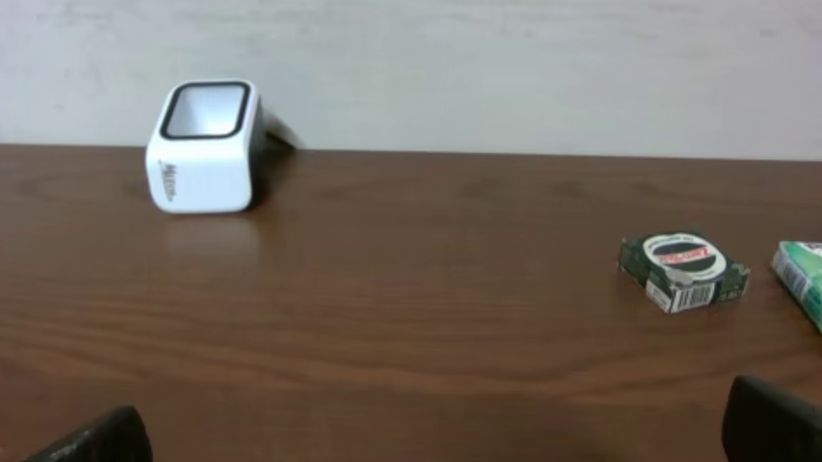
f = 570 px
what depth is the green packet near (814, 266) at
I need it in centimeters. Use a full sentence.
The picture puts the green packet near (814, 266) at a depth of 37.7 centimetres.
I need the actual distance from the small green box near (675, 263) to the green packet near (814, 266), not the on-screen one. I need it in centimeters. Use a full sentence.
In the real scene, the small green box near (675, 263) and the green packet near (814, 266) are separated by 9.0 centimetres, point to point.
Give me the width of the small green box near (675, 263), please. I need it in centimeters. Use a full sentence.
The span of the small green box near (675, 263) from edge to edge is 6.8 centimetres.
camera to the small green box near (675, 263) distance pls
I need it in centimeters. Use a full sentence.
In this image, the depth of the small green box near (675, 263) is roughly 38.8 centimetres.
